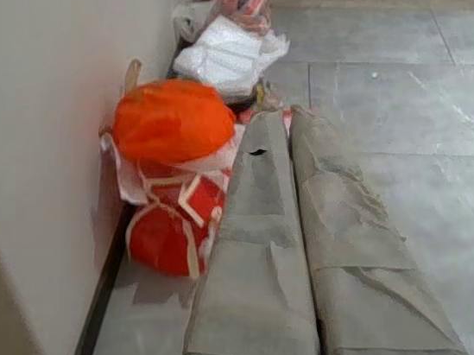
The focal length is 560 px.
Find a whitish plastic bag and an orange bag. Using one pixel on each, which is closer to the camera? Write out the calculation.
Whitish plastic bag: pixel (230, 55), depth ≈ 133.7 cm
Orange bag: pixel (173, 116), depth ≈ 84.1 cm
Compare the depths: 84.1 < 133.7
Closer: orange bag
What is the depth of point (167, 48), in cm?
143.8
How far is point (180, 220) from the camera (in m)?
0.940
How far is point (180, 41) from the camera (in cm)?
160.5
